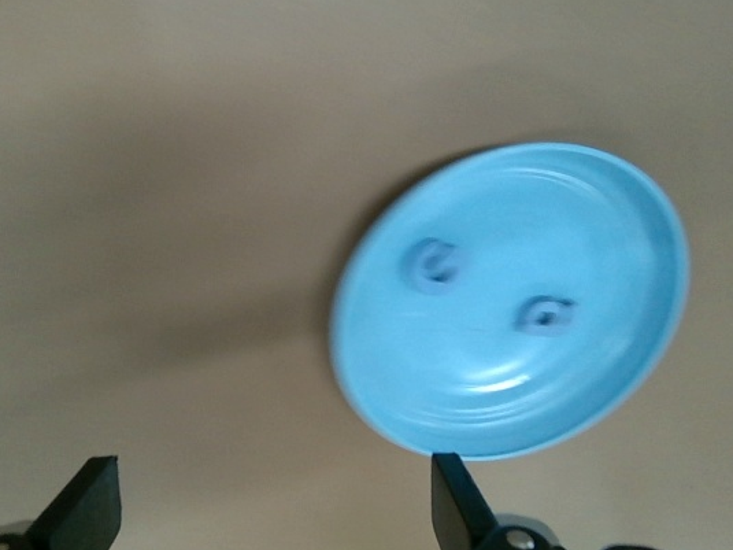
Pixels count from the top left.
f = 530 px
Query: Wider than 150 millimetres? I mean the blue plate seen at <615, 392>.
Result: yes
